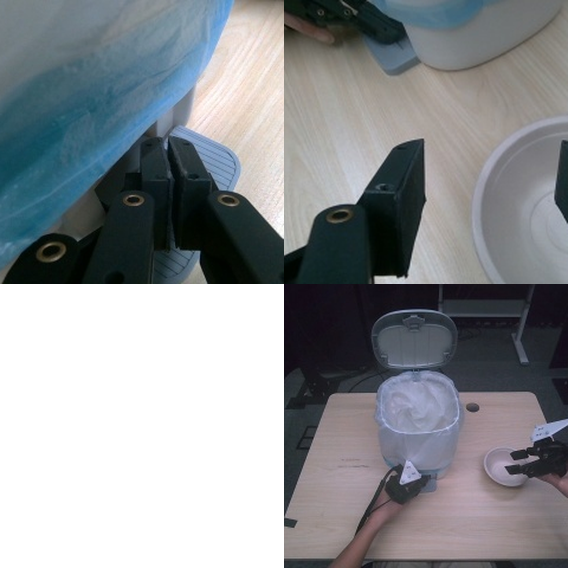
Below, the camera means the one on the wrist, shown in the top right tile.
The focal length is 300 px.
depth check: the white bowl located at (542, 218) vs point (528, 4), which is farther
point (528, 4)
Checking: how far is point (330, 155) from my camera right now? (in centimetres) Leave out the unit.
27.3
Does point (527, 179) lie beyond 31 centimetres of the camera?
no
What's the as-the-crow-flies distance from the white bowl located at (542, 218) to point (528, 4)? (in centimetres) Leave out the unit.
17.8
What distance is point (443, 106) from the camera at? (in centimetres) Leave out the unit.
27.1
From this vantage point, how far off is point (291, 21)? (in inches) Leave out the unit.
11.7
